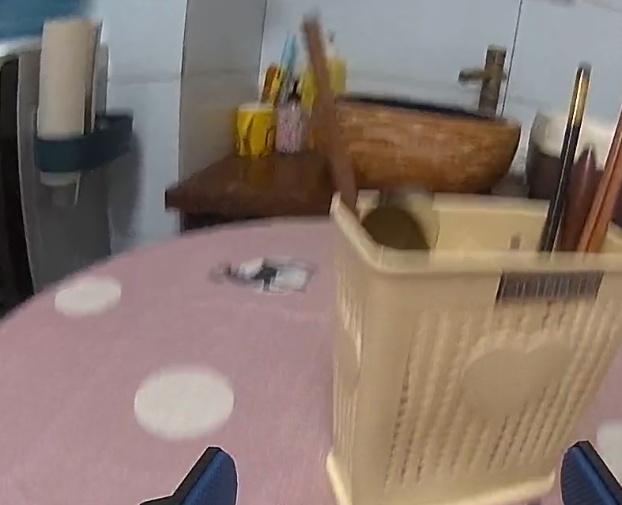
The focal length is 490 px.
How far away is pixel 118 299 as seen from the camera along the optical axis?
1.428 ft

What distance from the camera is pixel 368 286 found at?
164mm

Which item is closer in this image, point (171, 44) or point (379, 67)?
point (171, 44)

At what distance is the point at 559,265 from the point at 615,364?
0.920 feet

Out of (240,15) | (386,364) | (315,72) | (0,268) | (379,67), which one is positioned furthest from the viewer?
(379,67)

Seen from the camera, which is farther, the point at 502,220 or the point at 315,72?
the point at 502,220

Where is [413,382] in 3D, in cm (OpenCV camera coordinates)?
(3.9, 4.9, 17.6)

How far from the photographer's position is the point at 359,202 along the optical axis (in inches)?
8.30

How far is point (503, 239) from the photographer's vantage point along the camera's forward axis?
236mm

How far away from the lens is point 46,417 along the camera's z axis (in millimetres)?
284

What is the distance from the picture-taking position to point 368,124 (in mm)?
726

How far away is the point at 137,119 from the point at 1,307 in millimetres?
401

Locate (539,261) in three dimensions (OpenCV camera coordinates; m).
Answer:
(0.083, 0.002, 0.164)

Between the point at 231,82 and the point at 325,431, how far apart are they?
86.0cm

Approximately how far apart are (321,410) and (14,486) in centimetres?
20.9

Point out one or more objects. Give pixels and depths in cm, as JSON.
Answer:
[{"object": "pink dotted round table", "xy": [98, 422], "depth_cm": 28.5}, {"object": "cream plastic utensil caddy", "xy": [461, 374], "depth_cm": 18.0}, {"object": "spoon", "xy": [394, 228], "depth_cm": 19.3}]

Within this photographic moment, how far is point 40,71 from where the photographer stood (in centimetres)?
58.3

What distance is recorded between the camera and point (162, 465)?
256mm
